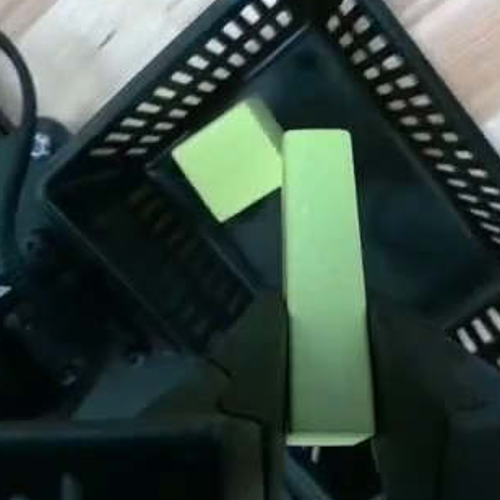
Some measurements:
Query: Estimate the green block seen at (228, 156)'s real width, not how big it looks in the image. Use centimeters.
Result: 3.6
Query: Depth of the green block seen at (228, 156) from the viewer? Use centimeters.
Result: 17.9
